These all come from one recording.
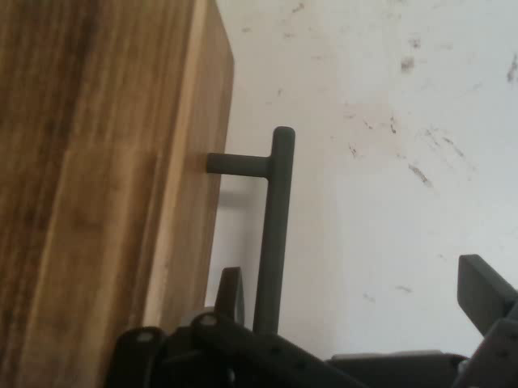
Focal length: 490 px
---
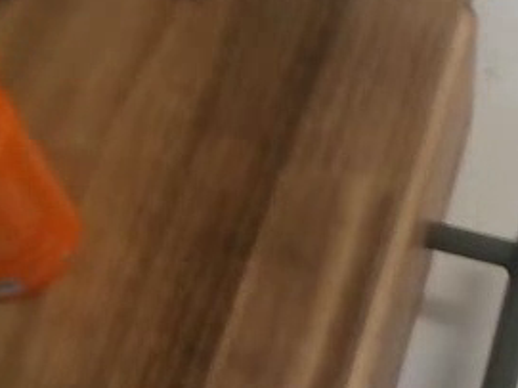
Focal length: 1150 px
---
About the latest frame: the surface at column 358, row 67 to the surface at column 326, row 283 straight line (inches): 4.1
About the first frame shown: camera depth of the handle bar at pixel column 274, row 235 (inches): 11.9
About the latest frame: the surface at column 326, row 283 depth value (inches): 17.6
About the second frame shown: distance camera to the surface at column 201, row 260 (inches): 18.1
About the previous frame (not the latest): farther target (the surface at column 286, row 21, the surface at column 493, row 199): surface at column 286, row 21
